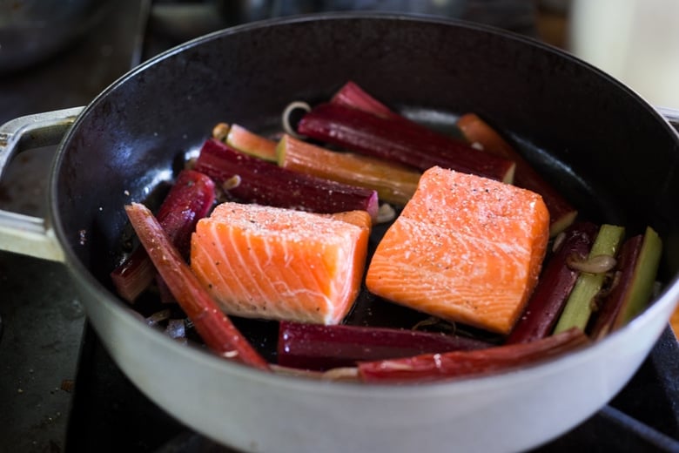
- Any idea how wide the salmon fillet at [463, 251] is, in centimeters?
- roughly 6.4 centimeters
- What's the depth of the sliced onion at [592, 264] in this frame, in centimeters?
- roughly 44.7 centimeters
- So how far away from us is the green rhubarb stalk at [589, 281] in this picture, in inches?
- roughly 17.4 inches
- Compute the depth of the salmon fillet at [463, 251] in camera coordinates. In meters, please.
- roughly 0.438 meters
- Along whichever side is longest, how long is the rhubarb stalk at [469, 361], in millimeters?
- roughly 79 millimeters
